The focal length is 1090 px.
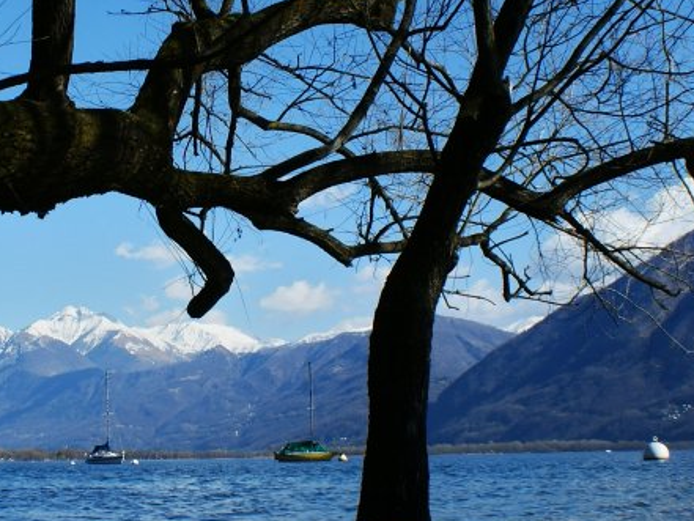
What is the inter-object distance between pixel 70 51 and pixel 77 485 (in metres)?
33.8

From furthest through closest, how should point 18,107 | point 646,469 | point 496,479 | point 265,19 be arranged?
point 646,469
point 496,479
point 265,19
point 18,107

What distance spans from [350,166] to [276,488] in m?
25.3

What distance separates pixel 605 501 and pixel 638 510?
3.63 m

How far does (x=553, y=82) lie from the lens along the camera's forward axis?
759cm

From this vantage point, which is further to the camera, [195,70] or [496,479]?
[496,479]

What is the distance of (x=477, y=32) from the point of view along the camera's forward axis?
6667mm

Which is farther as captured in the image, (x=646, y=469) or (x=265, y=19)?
(x=646, y=469)

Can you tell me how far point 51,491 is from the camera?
31.5 metres

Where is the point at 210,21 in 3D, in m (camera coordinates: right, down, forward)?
(-1.06, -1.86, 8.30)

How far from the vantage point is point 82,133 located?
6.53m

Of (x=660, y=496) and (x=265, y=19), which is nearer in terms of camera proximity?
(x=265, y=19)

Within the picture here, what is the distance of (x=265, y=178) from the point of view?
28.4 feet

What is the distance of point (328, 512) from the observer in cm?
1784

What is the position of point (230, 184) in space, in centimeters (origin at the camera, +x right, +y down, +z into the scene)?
(-90, -58, 834)

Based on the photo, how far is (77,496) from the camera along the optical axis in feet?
88.2

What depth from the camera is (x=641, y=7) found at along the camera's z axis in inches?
264

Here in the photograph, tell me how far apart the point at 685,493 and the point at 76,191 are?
23358 millimetres

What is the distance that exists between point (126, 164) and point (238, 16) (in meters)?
2.12

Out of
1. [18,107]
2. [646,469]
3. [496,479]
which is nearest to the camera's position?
[18,107]

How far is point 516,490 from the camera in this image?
1134 inches

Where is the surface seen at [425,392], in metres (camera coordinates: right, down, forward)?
(0.58, 1.00, 8.60)

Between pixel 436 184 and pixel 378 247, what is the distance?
6.08 ft
